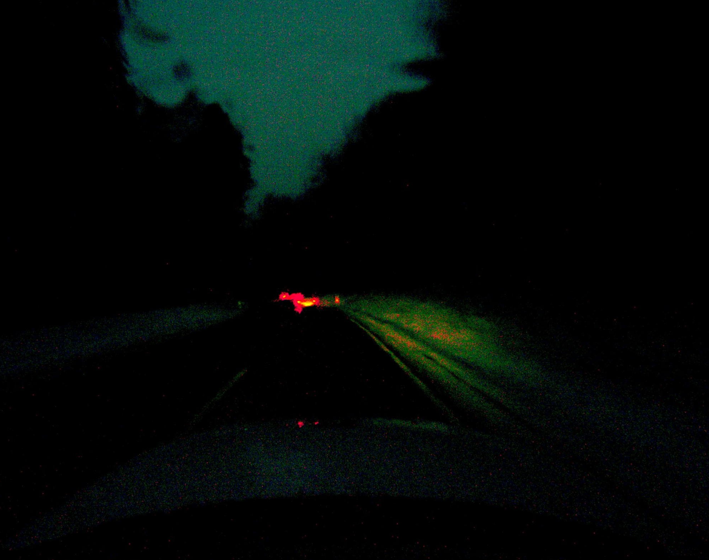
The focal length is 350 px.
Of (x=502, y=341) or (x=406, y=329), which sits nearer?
(x=502, y=341)

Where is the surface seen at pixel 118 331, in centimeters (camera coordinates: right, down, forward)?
(-769, 167, 1073)

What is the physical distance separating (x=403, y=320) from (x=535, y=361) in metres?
8.44

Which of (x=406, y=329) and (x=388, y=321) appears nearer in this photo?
(x=406, y=329)

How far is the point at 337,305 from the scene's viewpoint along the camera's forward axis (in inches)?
1221

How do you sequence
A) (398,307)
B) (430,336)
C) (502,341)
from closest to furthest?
1. (502,341)
2. (430,336)
3. (398,307)

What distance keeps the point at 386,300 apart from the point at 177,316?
12531 mm

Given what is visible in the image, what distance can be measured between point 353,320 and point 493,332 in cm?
892

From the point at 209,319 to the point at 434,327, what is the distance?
452 inches

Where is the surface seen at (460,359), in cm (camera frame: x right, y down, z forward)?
(210, 156, 701)

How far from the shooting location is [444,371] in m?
6.04

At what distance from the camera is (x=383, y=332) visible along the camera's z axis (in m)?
11.7

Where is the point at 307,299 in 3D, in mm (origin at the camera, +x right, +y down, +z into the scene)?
(-3710, 1503, 27179)

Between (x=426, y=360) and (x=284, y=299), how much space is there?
38.8 metres

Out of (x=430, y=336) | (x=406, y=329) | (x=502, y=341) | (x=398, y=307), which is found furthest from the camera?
(x=398, y=307)

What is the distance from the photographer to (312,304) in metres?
27.1

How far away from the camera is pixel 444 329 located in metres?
10.4

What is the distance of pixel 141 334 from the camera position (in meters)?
10.5

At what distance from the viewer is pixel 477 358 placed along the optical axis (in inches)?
277

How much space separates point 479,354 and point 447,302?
5.84 meters

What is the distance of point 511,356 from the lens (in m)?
6.57

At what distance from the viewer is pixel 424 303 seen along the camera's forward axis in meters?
15.4
